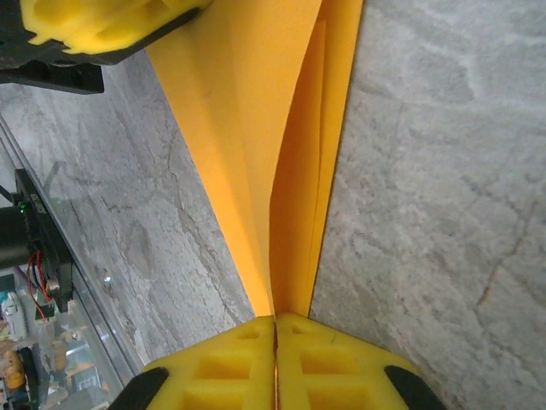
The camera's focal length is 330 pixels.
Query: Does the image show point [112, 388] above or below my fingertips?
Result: below
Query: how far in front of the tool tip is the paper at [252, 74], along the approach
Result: around 23 mm
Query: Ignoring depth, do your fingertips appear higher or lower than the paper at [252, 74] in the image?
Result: lower
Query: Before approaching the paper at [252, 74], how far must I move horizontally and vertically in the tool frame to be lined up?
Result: left by 6 mm, up by 66 mm
